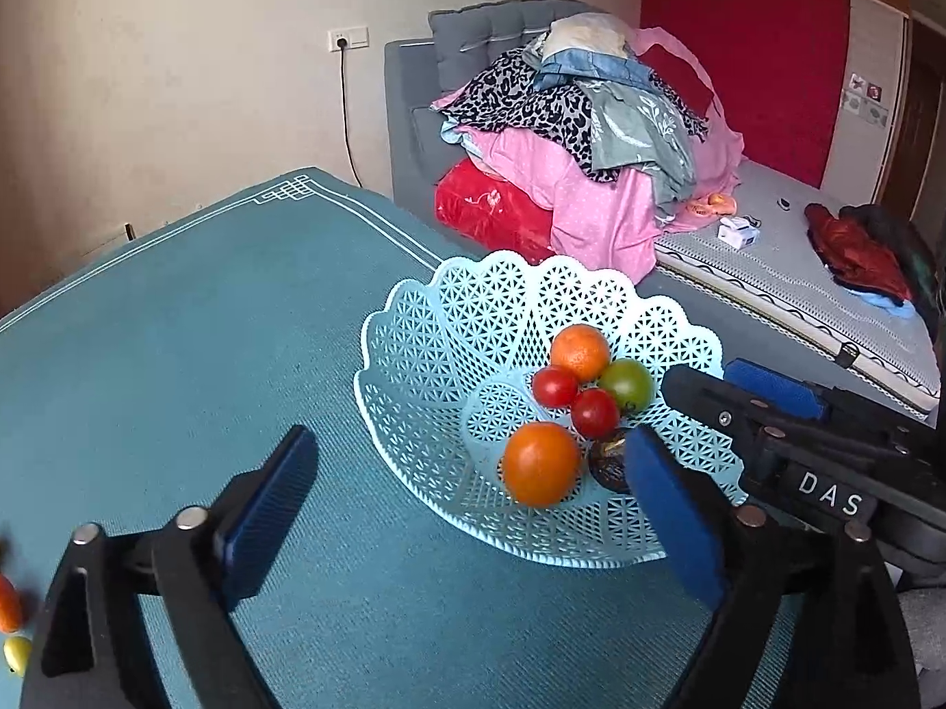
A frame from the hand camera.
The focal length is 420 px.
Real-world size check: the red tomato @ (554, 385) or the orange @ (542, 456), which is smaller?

the red tomato

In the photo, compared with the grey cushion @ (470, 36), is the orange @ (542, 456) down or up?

down

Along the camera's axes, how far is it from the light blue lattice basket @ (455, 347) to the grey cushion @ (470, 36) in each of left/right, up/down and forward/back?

19 mm to the right, 1142 mm up and 1159 mm forward

